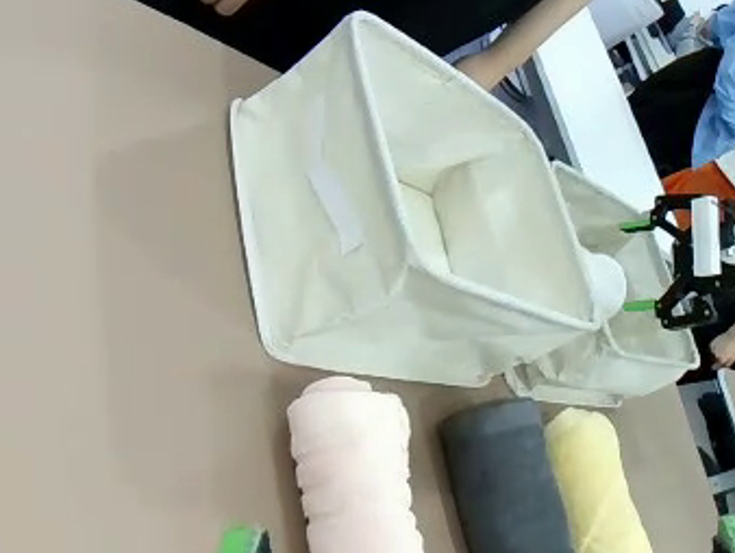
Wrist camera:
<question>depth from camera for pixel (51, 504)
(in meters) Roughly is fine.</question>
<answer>0.36 meters, roughly.</answer>
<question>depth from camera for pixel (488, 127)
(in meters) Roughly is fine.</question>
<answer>0.71 meters, roughly.</answer>
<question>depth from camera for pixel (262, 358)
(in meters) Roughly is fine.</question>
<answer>0.52 meters, roughly.</answer>
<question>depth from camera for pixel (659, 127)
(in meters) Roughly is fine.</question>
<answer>2.11 meters, roughly.</answer>
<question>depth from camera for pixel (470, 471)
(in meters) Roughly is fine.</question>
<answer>0.59 meters, roughly.</answer>
